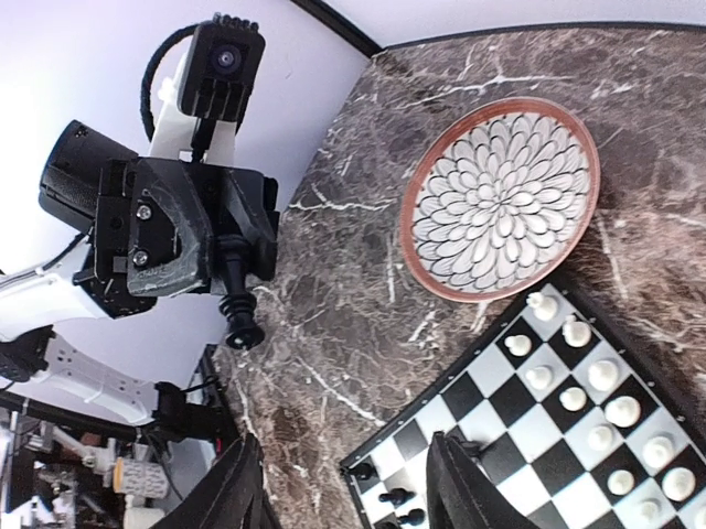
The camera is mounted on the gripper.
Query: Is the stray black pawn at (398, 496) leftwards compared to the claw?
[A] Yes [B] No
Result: B
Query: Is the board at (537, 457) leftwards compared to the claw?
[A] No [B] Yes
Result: A
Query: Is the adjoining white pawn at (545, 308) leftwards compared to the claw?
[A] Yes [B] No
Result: B
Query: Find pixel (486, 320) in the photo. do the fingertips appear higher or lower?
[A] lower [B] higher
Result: A
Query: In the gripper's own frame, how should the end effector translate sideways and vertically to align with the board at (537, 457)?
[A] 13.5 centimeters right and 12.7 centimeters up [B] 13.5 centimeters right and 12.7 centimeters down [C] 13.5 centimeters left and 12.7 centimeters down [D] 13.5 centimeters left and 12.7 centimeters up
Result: B
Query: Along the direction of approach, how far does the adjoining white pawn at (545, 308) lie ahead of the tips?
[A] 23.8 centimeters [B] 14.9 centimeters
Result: B
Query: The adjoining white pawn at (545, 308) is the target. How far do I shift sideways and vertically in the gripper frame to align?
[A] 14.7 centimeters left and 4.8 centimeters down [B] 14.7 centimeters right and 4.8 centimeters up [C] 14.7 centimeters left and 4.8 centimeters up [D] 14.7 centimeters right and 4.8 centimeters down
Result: D
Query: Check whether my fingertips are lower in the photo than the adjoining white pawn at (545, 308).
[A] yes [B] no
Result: A
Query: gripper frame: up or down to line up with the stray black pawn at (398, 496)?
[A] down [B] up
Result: A
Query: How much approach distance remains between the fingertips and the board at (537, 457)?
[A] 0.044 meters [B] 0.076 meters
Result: B
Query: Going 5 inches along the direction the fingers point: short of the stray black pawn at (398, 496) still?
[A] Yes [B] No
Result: B
